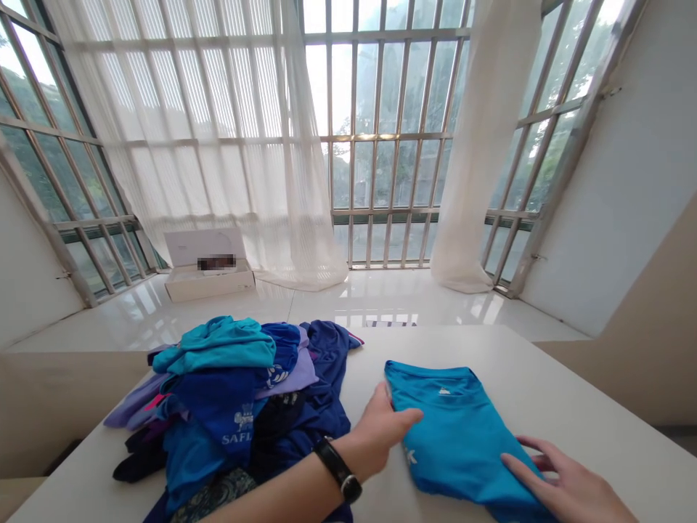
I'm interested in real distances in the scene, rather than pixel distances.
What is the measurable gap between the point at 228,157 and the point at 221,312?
1.275 m

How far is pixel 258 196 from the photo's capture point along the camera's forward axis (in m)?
1.020

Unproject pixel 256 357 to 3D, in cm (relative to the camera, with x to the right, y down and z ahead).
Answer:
(-15.8, 21.5, 36.8)

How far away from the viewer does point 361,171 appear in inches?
43.26

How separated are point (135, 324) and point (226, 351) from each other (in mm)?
1258

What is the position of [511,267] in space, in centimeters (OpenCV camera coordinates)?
(66.7, 3.1, 102.3)

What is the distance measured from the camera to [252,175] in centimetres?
97.8

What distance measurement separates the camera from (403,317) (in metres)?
1.535

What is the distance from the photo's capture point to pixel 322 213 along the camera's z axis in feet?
3.494

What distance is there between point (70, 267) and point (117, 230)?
0.322 meters

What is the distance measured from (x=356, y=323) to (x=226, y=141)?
151.8 centimetres

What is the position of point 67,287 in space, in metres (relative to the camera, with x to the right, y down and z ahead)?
(-1.133, 0.138, 0.773)

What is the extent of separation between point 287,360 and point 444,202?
3.529ft

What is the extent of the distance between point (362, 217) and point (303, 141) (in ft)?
1.707

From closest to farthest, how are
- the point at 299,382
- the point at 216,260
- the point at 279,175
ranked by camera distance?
1. the point at 299,382
2. the point at 279,175
3. the point at 216,260

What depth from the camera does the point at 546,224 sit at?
33.69 inches

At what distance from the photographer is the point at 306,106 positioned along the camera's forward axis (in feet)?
2.856

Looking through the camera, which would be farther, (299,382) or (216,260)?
(216,260)

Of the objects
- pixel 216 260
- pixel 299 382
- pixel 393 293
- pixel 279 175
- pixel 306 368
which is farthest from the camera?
pixel 393 293

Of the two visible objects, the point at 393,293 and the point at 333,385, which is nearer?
the point at 333,385

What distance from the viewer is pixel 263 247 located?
1141 mm

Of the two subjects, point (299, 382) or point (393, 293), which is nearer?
point (299, 382)

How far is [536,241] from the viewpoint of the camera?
89.4 cm
